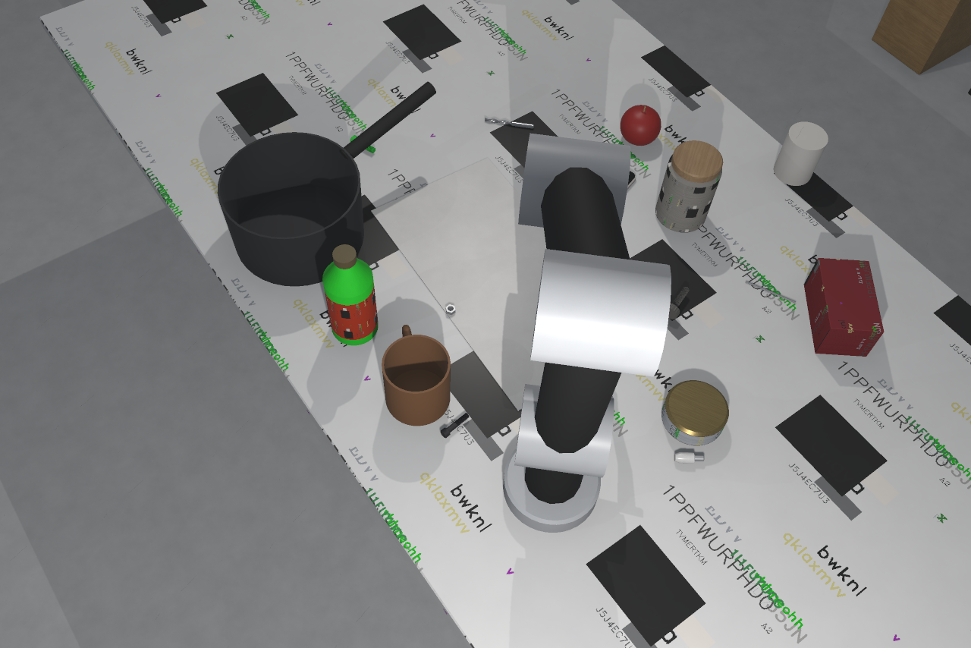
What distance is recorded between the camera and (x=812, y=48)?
283.8cm

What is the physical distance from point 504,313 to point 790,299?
42.4cm

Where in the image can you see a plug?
(687, 457)

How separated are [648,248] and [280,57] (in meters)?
0.727

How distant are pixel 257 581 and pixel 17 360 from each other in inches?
31.28

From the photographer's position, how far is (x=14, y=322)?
2.212 metres

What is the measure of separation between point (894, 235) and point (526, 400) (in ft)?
5.785

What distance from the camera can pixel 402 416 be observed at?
124.3cm

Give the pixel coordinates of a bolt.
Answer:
(454, 426)

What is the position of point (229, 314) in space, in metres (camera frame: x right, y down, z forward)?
(-0.610, -0.023, 2.245)

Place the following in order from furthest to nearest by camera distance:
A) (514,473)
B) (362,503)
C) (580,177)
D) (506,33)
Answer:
(362,503)
(506,33)
(514,473)
(580,177)

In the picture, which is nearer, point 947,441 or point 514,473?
point 514,473

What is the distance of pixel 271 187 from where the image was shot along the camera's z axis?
1459mm

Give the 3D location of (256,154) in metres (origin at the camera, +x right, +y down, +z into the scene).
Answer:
(-0.339, -0.250, 1.390)

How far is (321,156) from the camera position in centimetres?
141.6

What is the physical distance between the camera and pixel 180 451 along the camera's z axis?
204.7cm

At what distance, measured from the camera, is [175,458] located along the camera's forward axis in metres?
2.037

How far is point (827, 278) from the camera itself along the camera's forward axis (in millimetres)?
1334

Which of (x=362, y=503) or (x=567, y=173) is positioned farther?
(x=362, y=503)
